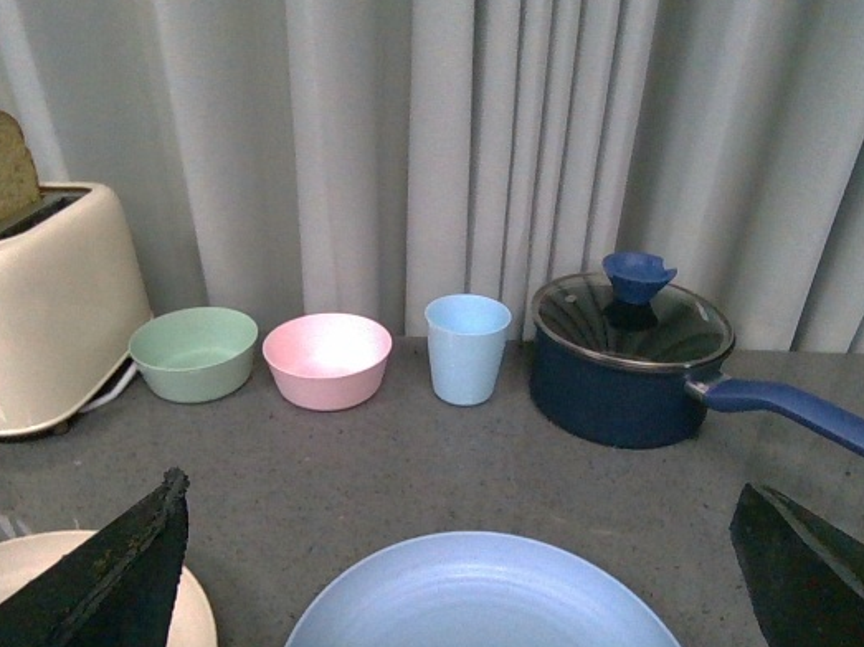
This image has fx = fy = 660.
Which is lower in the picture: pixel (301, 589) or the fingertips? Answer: pixel (301, 589)
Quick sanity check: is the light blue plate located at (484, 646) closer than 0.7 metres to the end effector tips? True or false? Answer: true
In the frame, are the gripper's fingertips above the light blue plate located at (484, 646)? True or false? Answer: true
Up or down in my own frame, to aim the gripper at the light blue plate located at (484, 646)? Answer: down
